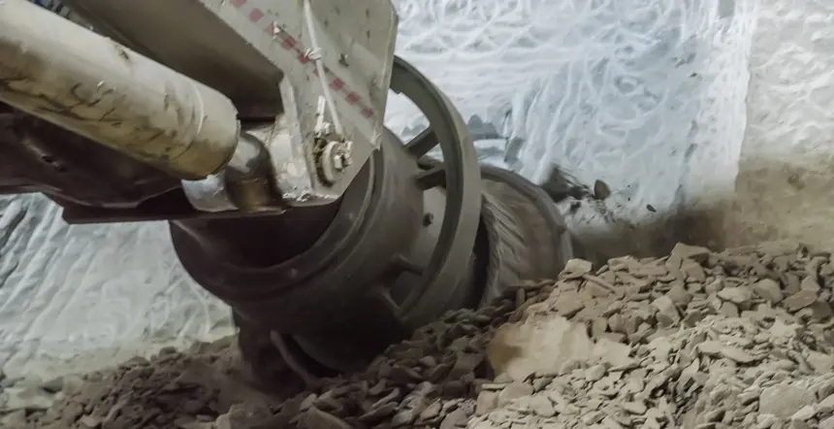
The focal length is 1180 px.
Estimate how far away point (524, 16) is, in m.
4.33
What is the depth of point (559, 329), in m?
3.05
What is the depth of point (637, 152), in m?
4.10
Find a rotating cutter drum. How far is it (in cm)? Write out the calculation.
Pixel: (377, 250)
Opposite edges: (235, 309), (540, 189)
Apparent span = √((540 - 235)² + (309 - 189)²) = 328 px
Real span ≈ 91.7 cm
Distance from the camera = focal length × real span / apparent span = 1180 × 91.7 / 328 = 329.9 cm
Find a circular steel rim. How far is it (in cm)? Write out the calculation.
Pixel: (445, 177)
Opposite edges: (422, 74), (453, 289)
Apparent span = √((453 - 422)² + (289 - 74)²) = 217 px
Real span ≈ 61.2 cm
Distance from the camera = focal length × real span / apparent span = 1180 × 61.2 / 217 = 332.8 cm
